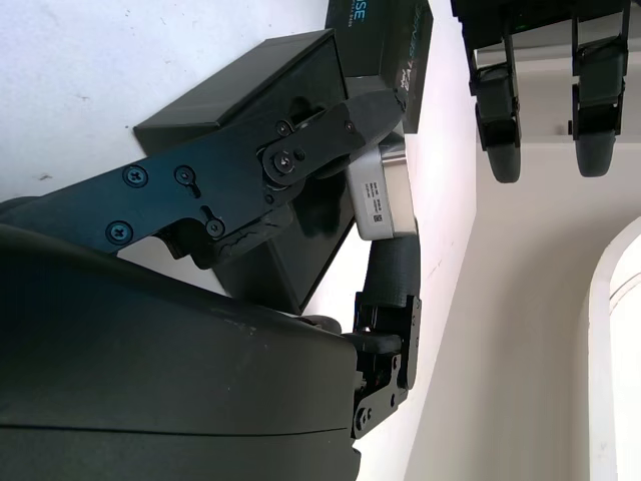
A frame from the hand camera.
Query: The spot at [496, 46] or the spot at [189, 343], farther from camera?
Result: spot at [496, 46]
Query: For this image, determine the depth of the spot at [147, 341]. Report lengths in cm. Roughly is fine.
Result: 6
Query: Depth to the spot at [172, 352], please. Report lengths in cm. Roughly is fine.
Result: 6
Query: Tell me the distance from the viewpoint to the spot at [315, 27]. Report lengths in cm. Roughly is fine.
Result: 22
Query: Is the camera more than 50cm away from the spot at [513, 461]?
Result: yes
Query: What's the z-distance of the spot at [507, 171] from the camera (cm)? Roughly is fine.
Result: 29
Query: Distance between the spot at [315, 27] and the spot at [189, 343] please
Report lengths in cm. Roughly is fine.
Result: 21
